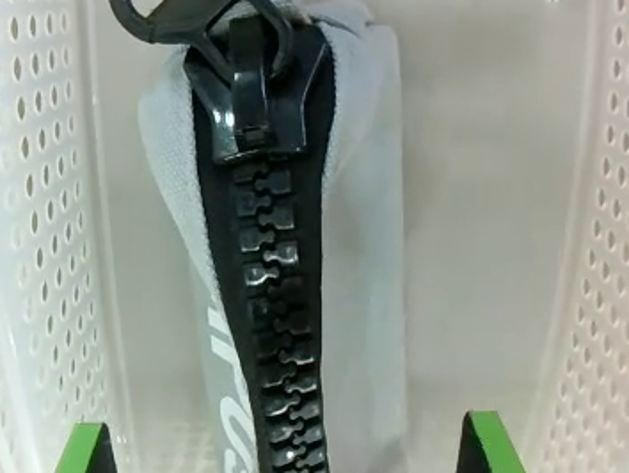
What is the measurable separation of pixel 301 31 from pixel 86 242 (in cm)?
12.6

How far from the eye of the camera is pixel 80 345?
226mm

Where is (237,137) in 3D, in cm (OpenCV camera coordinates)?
(-1.7, -2.2, 14.1)

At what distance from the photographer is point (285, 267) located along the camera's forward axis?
145 mm

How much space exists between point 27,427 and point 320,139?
0.133 m

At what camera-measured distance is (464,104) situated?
22.3cm

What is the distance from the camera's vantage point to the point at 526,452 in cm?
27.6

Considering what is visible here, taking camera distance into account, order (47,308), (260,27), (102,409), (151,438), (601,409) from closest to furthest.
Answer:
(260,27) → (47,308) → (601,409) → (102,409) → (151,438)

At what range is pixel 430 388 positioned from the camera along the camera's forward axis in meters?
0.263

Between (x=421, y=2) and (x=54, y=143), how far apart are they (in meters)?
0.132

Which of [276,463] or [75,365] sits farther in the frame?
[75,365]

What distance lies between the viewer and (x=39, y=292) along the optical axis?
0.193m

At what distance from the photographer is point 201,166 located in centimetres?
14.5

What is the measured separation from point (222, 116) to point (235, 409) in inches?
2.97

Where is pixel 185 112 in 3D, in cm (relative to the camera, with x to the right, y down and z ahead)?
(-3.0, -2.9, 14.6)

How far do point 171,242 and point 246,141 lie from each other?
0.109m

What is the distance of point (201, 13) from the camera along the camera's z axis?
14.4 cm

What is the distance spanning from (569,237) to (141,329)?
17.5 cm

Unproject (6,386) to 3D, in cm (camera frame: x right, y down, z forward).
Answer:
(-9.6, 4.7, 18.1)

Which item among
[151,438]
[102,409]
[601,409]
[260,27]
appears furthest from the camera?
[151,438]

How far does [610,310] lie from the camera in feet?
0.722

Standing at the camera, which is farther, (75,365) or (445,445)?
(445,445)

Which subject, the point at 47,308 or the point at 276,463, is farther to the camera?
the point at 47,308
